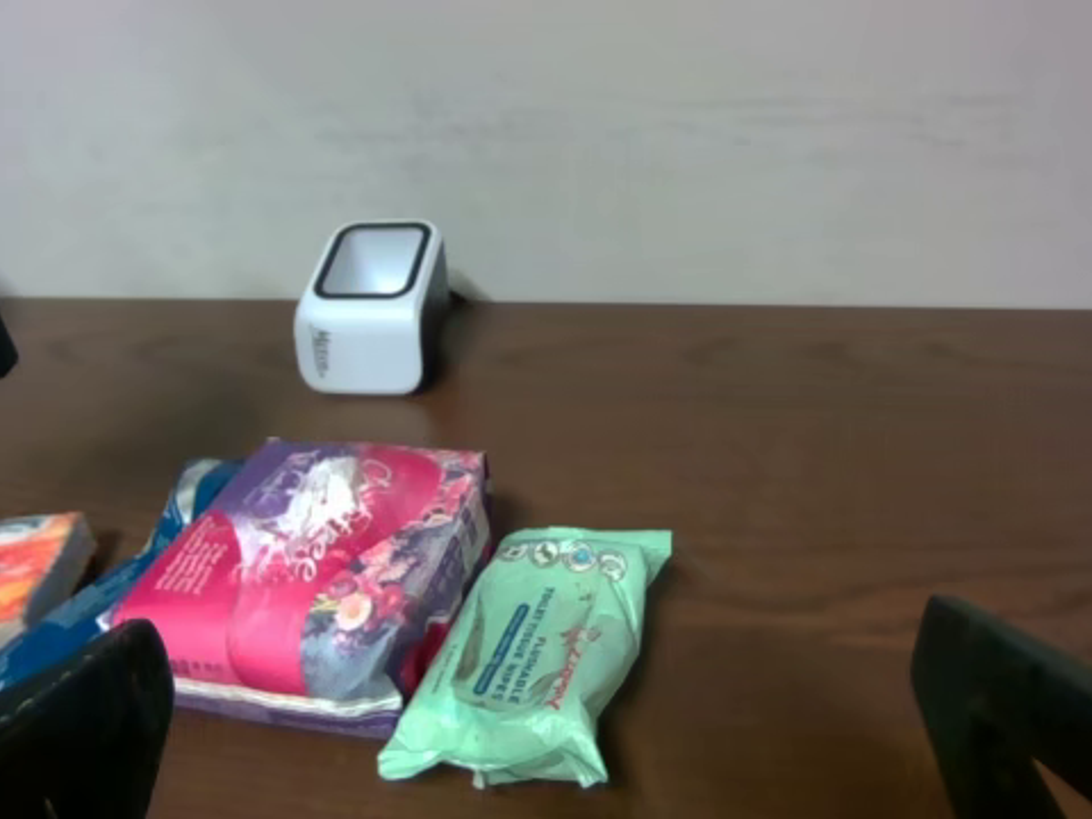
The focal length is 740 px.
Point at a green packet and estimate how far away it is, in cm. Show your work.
Pixel: (535, 658)
Edges: (449, 634), (620, 682)
Size in the image = √((620 − 449)² + (682 − 634)²) = 178 px
True size ≈ 6.6 cm
Depth = focal length × true size / size in the image = 740 × 6.6 / 178 = 27.4 cm
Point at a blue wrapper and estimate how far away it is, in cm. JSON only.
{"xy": [69, 626], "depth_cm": 29.4}
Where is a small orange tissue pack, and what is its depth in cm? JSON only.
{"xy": [10, 576], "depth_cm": 32.7}
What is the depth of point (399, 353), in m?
0.478
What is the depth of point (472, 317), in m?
0.604
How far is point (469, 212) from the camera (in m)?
0.591
